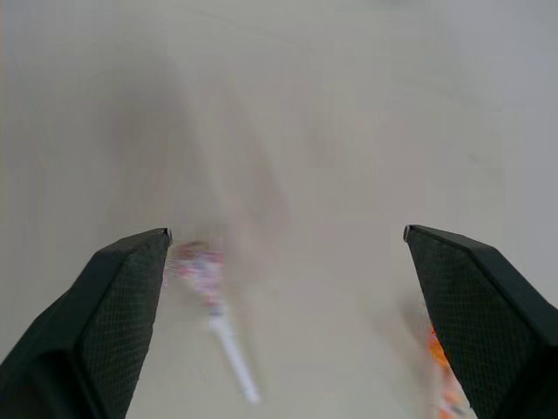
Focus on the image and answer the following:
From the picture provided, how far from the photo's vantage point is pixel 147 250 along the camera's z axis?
3.38 inches

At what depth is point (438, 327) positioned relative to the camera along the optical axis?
0.275ft

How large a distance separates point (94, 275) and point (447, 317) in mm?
78

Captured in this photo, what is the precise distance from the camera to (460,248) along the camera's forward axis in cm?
7.5

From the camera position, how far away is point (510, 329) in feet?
0.199

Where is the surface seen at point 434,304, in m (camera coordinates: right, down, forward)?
(0.041, 0.025, 0.086)

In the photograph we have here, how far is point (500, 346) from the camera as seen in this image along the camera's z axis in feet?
0.206

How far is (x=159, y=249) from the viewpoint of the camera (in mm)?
96

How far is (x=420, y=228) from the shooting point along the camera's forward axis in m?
0.097

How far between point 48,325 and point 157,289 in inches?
1.40

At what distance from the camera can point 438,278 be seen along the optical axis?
0.278 feet

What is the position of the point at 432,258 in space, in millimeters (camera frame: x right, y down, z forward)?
(41, 13, 88)

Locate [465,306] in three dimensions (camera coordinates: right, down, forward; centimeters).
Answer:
(4.1, 2.1, 7.2)

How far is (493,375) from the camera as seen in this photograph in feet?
0.210
